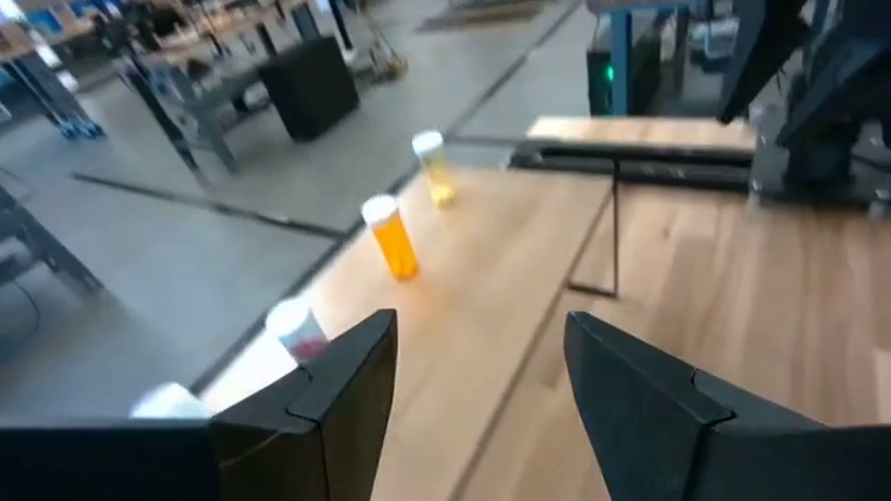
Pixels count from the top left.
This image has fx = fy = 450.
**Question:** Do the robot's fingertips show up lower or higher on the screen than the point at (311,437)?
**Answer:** higher

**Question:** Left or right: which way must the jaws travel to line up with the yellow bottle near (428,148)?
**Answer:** left

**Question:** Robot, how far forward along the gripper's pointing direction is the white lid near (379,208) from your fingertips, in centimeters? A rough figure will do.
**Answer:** 22 centimeters

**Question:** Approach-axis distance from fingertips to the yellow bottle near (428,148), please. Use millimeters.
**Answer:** 295 millimeters

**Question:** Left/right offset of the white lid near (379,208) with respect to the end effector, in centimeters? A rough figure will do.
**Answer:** left by 6 centimeters

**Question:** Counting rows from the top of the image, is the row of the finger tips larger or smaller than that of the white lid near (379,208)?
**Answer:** larger

